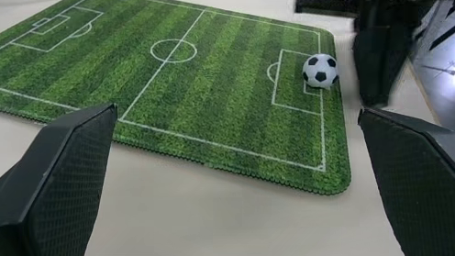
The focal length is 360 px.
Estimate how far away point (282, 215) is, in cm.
15.3
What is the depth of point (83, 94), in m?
0.21
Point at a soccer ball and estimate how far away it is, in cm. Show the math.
Location: (319, 71)
Edge pixels: (303, 71), (337, 71)
Span in pixels = 337 - 303 = 34 px
Real span ~ 2.2 cm
Distance = focal length * real span / span in pixels = 360 * 2.2 / 34 = 23.3 cm
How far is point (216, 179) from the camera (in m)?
0.17
